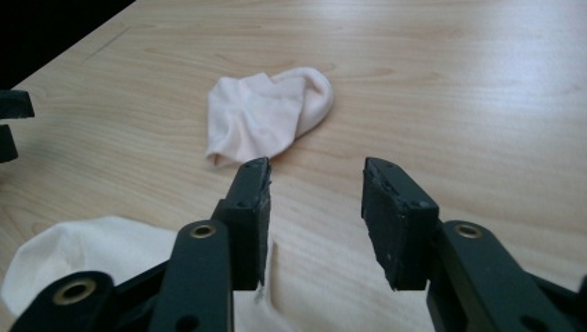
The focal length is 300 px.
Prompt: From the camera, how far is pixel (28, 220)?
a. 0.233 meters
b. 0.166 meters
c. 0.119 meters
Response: a

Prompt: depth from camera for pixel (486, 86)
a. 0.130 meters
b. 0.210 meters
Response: b

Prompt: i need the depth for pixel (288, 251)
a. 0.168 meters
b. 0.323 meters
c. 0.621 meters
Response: a

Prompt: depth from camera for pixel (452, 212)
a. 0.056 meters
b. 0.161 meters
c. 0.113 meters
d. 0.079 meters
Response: b

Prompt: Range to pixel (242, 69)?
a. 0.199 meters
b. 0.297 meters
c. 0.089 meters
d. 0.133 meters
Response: b

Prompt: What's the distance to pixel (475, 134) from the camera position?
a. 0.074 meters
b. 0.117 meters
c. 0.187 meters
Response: c

